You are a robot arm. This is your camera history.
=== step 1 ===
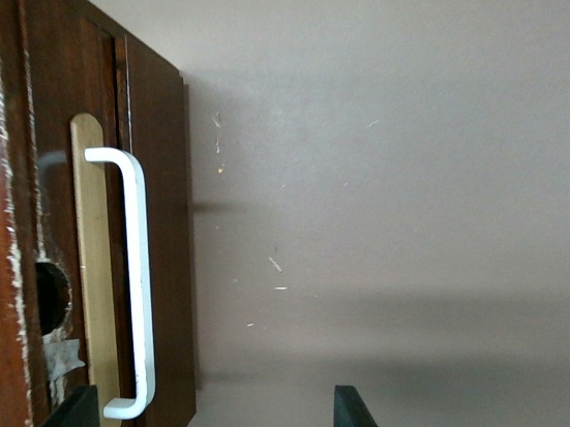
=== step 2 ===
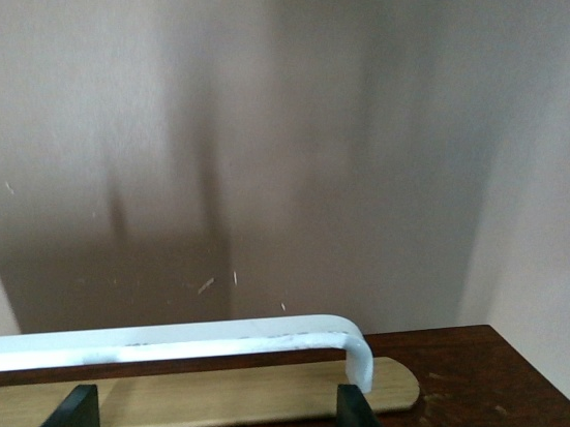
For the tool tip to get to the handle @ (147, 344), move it 1.0 inches to the left, 1.0 inches up and 0.5 inches back.
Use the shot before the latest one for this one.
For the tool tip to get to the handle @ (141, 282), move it 1.9 inches to the left, 1.3 inches up and 2.9 inches forward.
